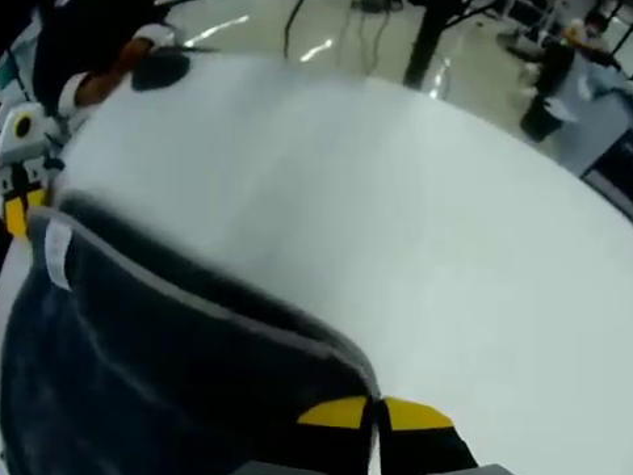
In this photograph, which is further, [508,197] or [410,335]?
[508,197]

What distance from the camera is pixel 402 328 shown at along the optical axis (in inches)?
6.11

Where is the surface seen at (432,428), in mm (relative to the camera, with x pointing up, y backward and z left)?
(-63, -70, -36)

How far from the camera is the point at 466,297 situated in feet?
0.54

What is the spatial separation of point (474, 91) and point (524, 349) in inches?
84.52

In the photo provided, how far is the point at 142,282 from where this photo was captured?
0.513 feet

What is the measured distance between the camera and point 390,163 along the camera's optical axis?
0.21m

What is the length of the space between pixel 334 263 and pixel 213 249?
8.1cm

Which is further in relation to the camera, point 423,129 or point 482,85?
point 482,85

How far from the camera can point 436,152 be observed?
0.22 m

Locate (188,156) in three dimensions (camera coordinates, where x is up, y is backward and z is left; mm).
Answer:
(72, -219, 113)

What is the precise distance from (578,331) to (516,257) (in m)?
0.09

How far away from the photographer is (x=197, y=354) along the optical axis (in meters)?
0.14

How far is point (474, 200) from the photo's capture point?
0.663 feet

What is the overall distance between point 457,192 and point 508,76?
2817mm

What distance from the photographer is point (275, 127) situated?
0.23 metres

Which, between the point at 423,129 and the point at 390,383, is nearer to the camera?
the point at 390,383

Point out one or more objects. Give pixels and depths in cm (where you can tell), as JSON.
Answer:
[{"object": "white table", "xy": [456, 272], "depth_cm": 17.2}, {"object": "small white label", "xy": [57, 251]}]
